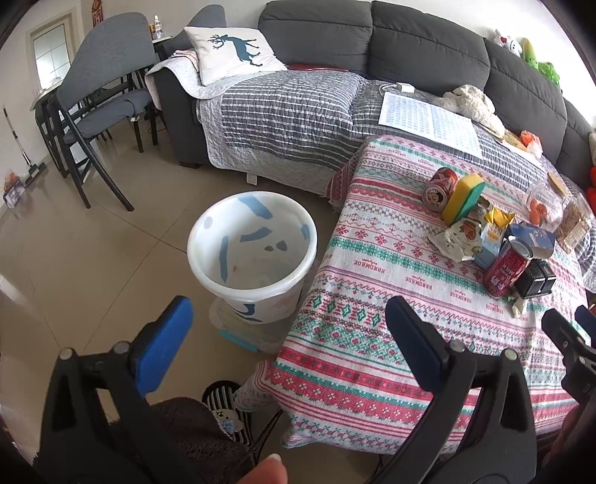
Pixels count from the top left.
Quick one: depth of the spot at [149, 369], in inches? The depth of the spot at [149, 369] is 2.4 in.
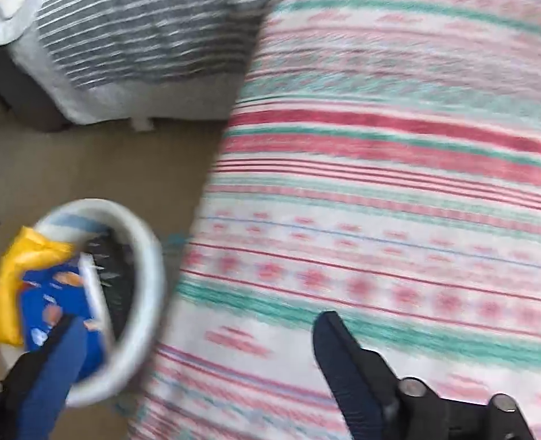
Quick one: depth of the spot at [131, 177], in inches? The depth of the spot at [131, 177] is 28.5 in.
